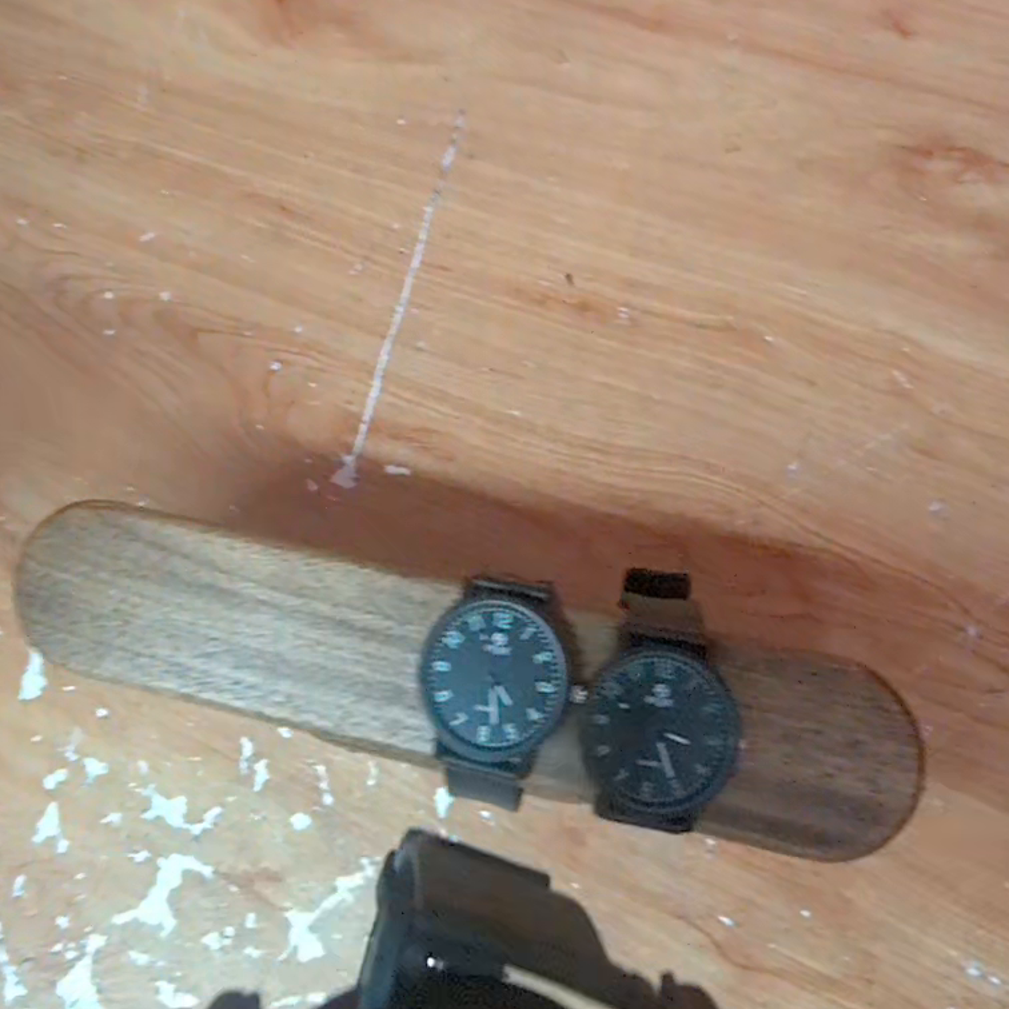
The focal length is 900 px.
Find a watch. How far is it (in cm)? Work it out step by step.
Pixel: (655, 717)
Endpoints: (591, 686), (739, 715)
Apparent size = √((739 - 591)² + (715 - 686)²) = 151 px
Physical size ≈ 3.7 cm
Depth = focal length · physical size / apparent size = 900 · 3.7 / 151 = 22.1 cm
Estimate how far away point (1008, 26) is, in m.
0.390
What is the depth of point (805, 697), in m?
0.227
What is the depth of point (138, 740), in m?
0.335
